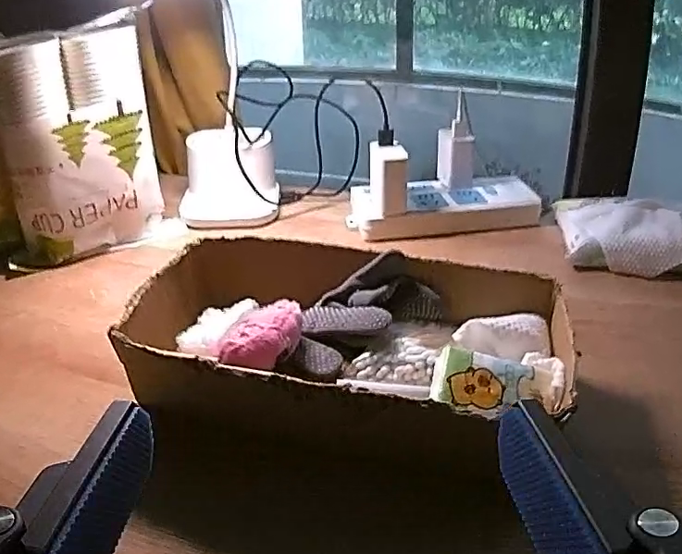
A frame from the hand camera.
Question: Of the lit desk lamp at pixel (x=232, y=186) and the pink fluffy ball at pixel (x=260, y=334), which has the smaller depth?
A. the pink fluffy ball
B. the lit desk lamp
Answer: A

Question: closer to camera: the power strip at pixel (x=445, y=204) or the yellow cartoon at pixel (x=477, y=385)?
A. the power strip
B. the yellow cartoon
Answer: B

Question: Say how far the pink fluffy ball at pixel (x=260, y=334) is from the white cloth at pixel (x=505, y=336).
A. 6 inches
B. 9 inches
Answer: A

